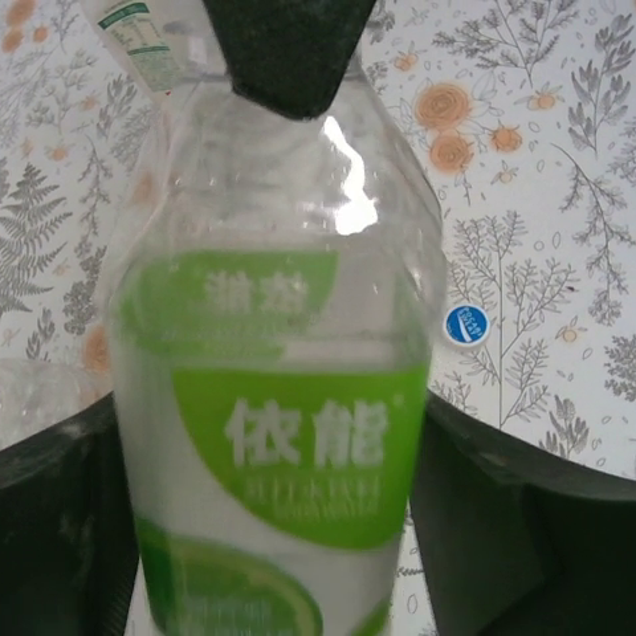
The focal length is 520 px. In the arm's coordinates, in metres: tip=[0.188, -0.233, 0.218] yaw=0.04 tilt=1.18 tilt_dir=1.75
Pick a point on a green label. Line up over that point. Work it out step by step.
Green label: pixel (248, 599)
Where the gripper would land: (276, 384)
Offset right in the picture ~ 0.009 m, after correcting for the viewing angle (in raw pixels, the point is left of the landing spot)
Offset up in the picture ~ -0.046 m
Picture right, in the arm's axes = (cos(yaw), sin(yaw)) = (cos(0.04), sin(0.04)) = (0.999, 0.040)
Picture up, in the arm's axes = (-sin(yaw), cos(yaw)) = (-0.040, 0.999)
Move = offset right * picture right + offset up * picture up = 0.009 * (0.999, 0.040) + (-0.046) * (-0.040, 0.999) = (0.011, -0.046) m
Target = tip + move = (0.188, -0.233) + (0.011, -0.046) = (0.199, -0.279) m
Distance to move = sqrt(0.011**2 + (-0.046)**2) = 0.047 m
Lined up to begin with (within 0.02 m)? 0.047 >= 0.02, so no
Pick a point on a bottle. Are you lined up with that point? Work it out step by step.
Bottle: pixel (7, 400)
Where the gripper would land: (276, 384)
Offset right in the picture ~ -0.179 m
Offset up in the picture ~ 0.012 m, after correcting for the viewing angle (in raw pixels, the point is below the landing spot)
Picture right, in the arm's axes = (cos(yaw), sin(yaw)) = (cos(0.04), sin(0.04)) = (0.999, 0.040)
Picture up, in the arm's axes = (-sin(yaw), cos(yaw)) = (-0.040, 0.999)
Move = offset right * picture right + offset up * picture up = -0.179 * (0.999, 0.040) + 0.012 * (-0.040, 0.999) = (-0.179, 0.005) m
Target = tip + move = (0.188, -0.233) + (-0.179, 0.005) = (0.009, -0.228) m
Distance to move = sqrt((-0.179)**2 + 0.005**2) = 0.179 m
Lined up (within 0.02 m)? 0.179 >= 0.02, so no
